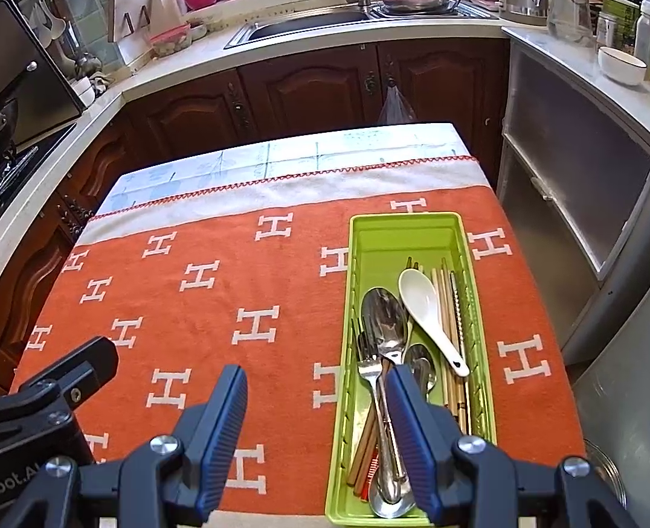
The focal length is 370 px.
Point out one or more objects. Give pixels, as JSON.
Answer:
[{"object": "glass jug", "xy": [569, 9]}]

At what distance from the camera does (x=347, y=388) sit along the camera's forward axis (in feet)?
0.936

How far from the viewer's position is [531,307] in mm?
335

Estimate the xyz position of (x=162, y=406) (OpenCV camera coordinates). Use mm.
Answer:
(-162, 142, 324)

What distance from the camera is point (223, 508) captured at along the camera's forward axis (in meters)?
0.251

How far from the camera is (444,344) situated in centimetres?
30.3

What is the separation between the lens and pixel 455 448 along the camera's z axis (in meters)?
0.079

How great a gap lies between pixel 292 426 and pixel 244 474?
0.060 metres

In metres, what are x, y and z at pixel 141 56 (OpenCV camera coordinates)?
(-0.626, -0.728, 1.020)

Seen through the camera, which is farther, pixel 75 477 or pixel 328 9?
pixel 328 9

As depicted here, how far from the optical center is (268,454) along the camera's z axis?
11.11 inches

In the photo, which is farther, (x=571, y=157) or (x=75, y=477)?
(x=571, y=157)

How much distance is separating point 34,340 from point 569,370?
3.812 ft

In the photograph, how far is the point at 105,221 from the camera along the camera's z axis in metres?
0.568

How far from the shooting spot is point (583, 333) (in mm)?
689

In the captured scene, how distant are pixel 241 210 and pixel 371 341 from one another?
289 mm

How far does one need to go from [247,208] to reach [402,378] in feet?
1.428

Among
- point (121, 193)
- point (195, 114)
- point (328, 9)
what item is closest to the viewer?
point (121, 193)
